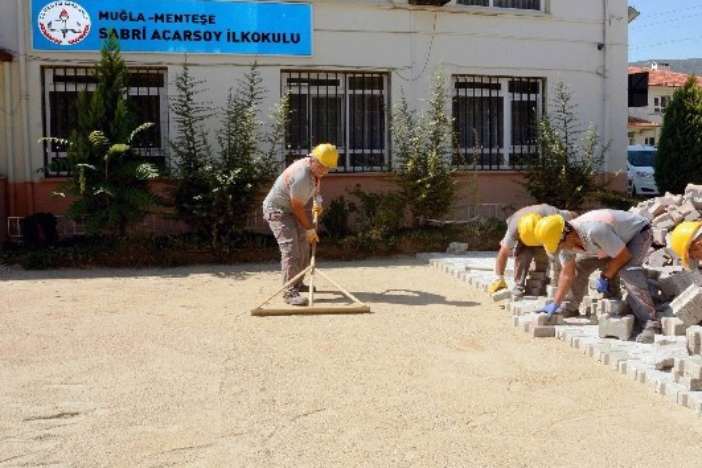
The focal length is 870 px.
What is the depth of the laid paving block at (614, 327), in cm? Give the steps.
Endpoints: (598, 327), (634, 327)
Physical size ≈ 31.3 cm
Size in pixels = 634 - 598 = 36 px
Depth = focal length * physical size / size in pixels = 870 * 31.3 / 36 = 756.4 cm
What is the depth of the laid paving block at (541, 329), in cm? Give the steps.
Endpoints: (525, 327), (555, 333)
Physical size ≈ 27.4 cm
Size in pixels = sqrt((555 - 525)^2 + (333 - 327)^2) = 31 px
Depth = focal length * physical size / size in pixels = 870 * 27.4 / 31 = 769.0 cm
